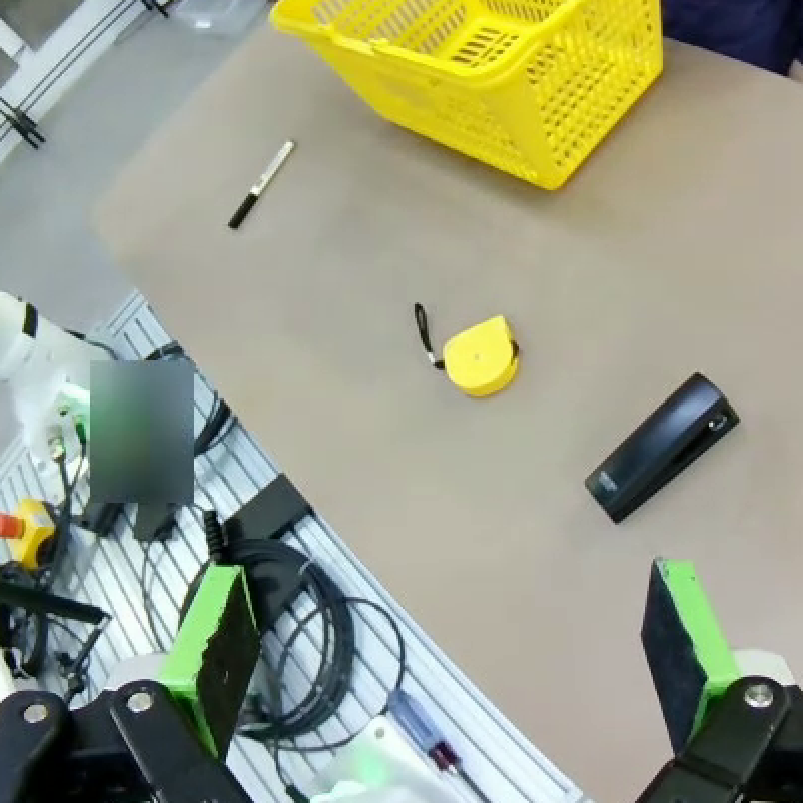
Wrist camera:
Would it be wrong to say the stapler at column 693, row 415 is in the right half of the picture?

no

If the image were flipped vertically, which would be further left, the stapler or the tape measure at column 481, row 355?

the tape measure

